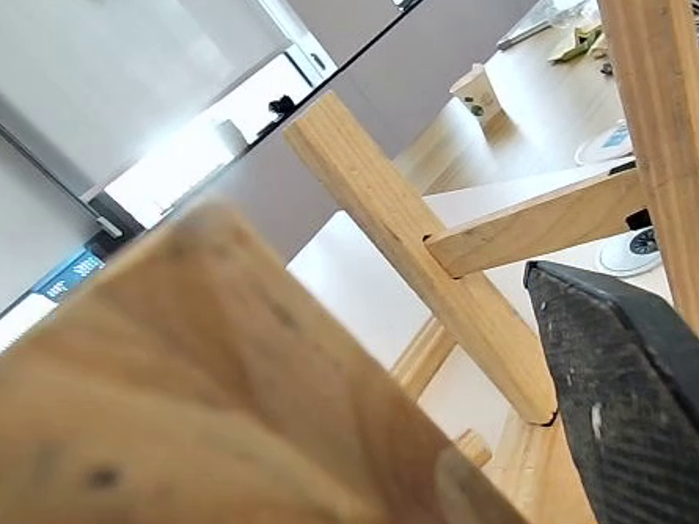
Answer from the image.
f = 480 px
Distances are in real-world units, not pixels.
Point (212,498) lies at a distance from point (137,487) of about 0.010m.
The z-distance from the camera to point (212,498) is 0.068m.
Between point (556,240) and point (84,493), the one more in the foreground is point (84,493).
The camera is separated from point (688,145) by 0.150m.
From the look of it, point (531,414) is 0.264m from the camera.
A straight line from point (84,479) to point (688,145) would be 0.180m long.
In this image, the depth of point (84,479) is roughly 0.063m.
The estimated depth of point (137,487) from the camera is 0.065m.
